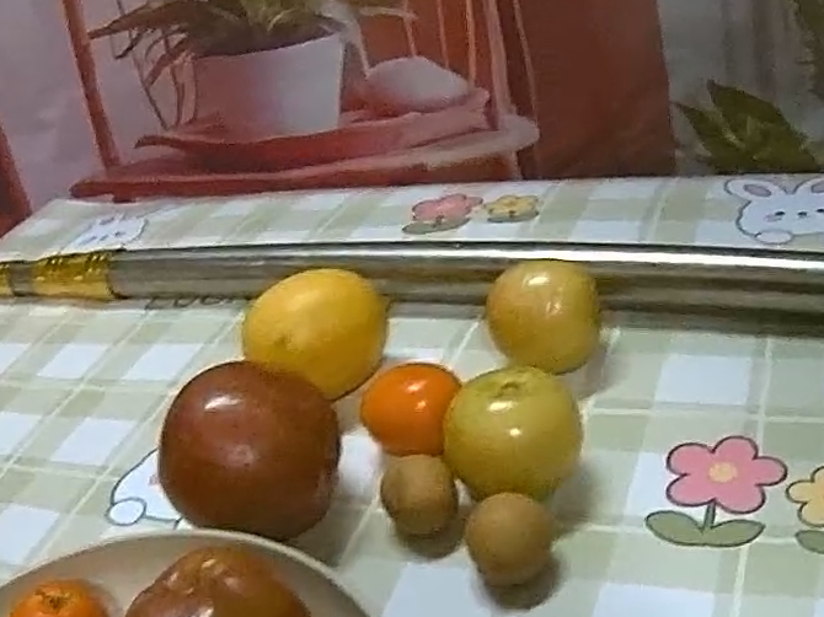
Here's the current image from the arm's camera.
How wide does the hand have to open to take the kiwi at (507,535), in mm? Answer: about 27mm
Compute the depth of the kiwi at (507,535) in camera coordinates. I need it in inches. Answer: about 11.0in
